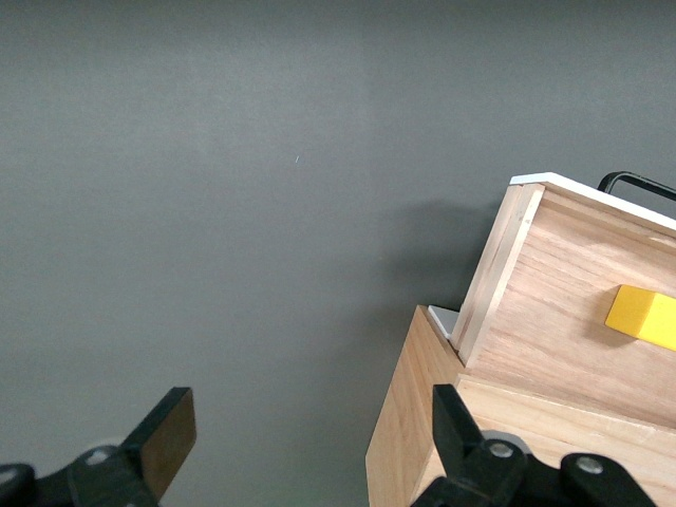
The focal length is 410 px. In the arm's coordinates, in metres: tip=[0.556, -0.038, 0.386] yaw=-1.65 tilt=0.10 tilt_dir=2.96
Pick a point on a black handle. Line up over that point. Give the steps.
Black handle: at (641, 182)
Going straight down, the gripper lands at: (336, 249)
Gap right in the picture ≈ 0.307 m
Gap up in the picture ≈ 0.086 m
Picture right, in the arm's axes = (cos(yaw), sin(yaw)) = (cos(-1.65), sin(-1.65)) = (-0.079, -0.997)
Picture up, in the arm's axes = (-sin(yaw), cos(yaw)) = (0.997, -0.079)
Move = gap right · picture right + gap up · picture up = 0.307 · (-0.079, -0.997) + 0.086 · (0.997, -0.079) = (0.061, -0.313) m
New position = tip + move = (0.556, -0.038) + (0.061, -0.313) = (0.617, -0.351) m
Length of the move = √(0.061² + (-0.313)²) = 0.319 m
Lined up before moving (within 0.02 m)? 0.319 ≥ 0.02, so no
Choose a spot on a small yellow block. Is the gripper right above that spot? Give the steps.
Small yellow block: at (644, 314)
Going straight down, the gripper lands at: (336, 249)
Gap right in the picture ≈ 0.306 m
Gap up in the picture ≈ -0.043 m
Picture right, in the arm's axes = (cos(yaw), sin(yaw)) = (cos(-1.65), sin(-1.65)) = (-0.079, -0.997)
Picture up, in the arm's axes = (-sin(yaw), cos(yaw)) = (0.997, -0.079)
Move = gap right · picture right + gap up · picture up = 0.306 · (-0.079, -0.997) + (-0.043) · (0.997, -0.079) = (-0.067, -0.302) m
New position = tip + move = (0.556, -0.038) + (-0.067, -0.302) = (0.489, -0.340) m
Length of the move = √((-0.067)² + (-0.302)²) = 0.309 m
Lined up (within 0.02 m)? 0.309 ≥ 0.02, so no
